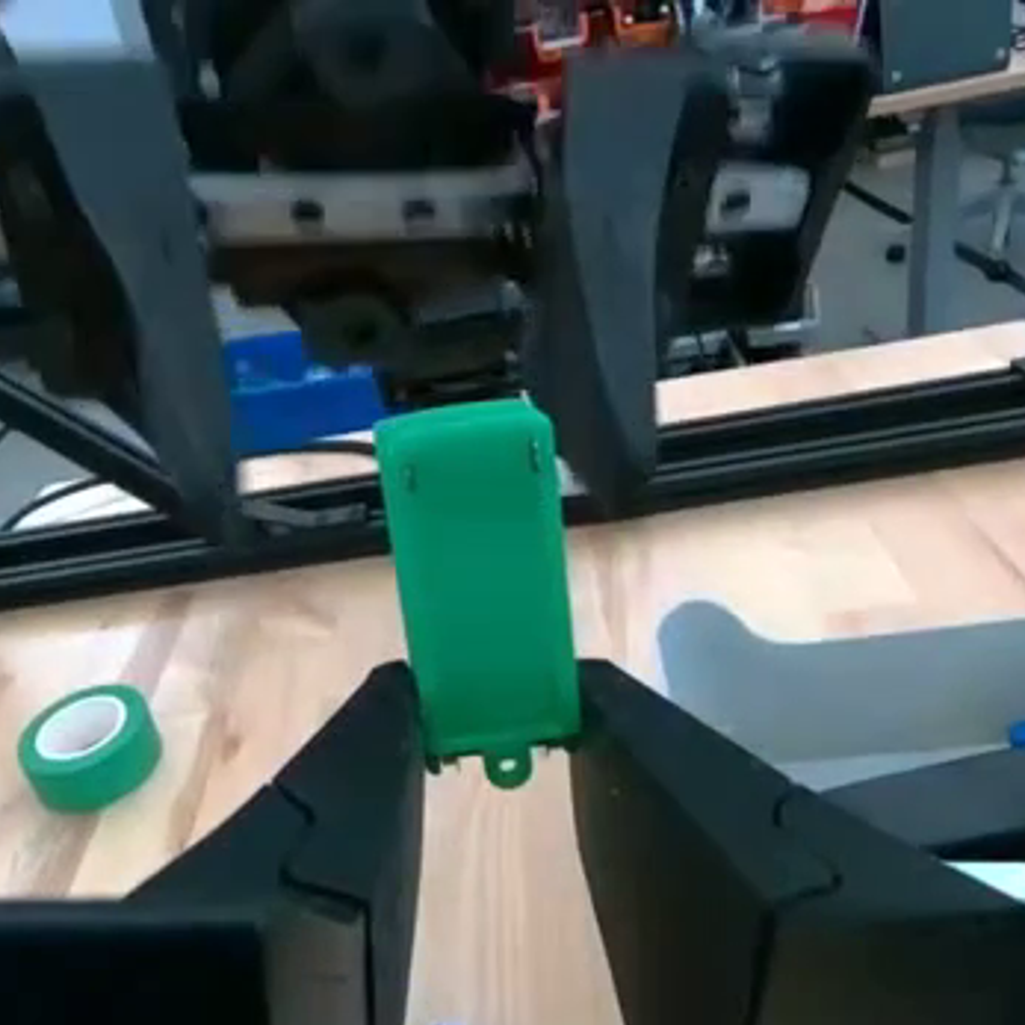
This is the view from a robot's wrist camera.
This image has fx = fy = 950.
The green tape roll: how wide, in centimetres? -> 5.8 centimeters
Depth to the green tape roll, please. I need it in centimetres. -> 43.2 centimeters
